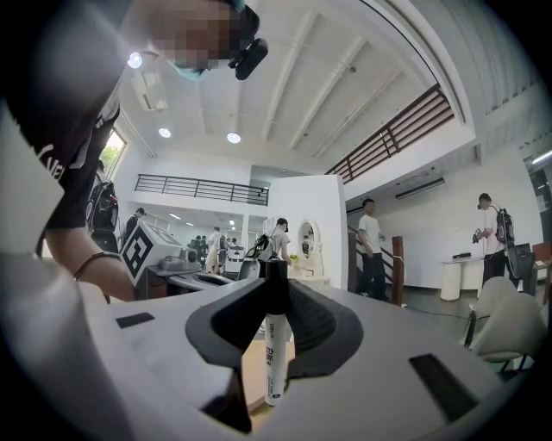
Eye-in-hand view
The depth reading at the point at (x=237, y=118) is four hundred forty-five centimetres.
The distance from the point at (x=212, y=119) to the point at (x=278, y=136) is three hundred ten centimetres.
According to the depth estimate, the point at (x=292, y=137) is five hundred seventy-six centimetres from the camera.
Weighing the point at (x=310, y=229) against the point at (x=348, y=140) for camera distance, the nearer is the point at (x=310, y=229).
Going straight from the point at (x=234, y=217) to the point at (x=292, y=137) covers four hundred seventy-six centimetres.
